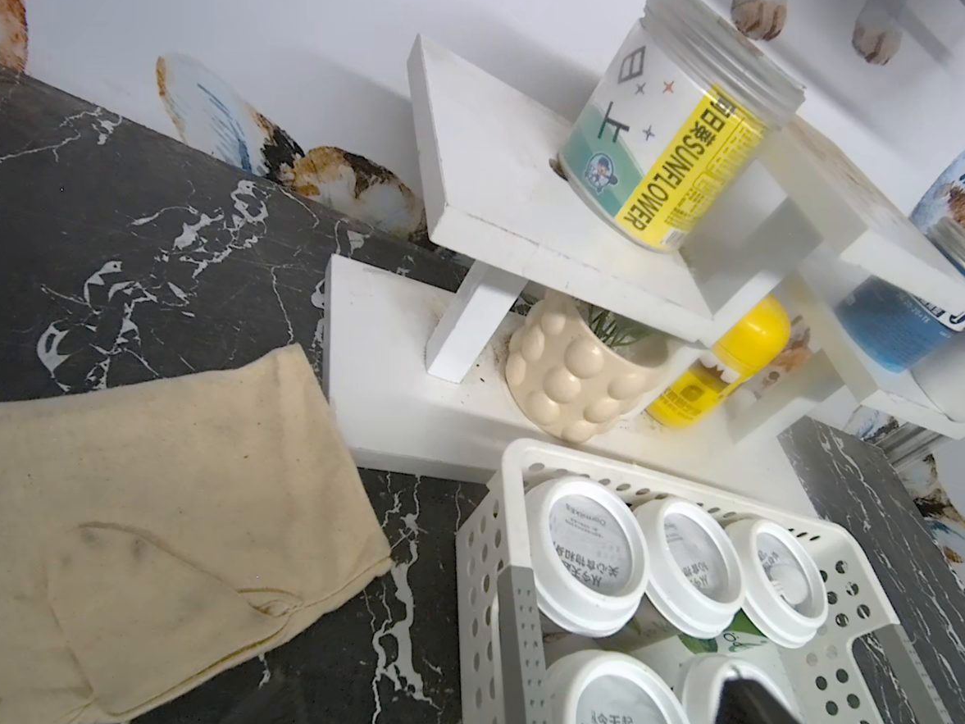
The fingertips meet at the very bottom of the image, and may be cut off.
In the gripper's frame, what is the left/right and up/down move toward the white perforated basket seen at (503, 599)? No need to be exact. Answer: left 0.01 m and down 0.09 m
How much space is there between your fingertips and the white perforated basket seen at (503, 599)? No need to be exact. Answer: ~0.14 m
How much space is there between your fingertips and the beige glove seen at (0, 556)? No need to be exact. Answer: ~0.21 m
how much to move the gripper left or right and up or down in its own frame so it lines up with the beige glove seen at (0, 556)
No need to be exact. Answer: left 0.18 m and down 0.05 m
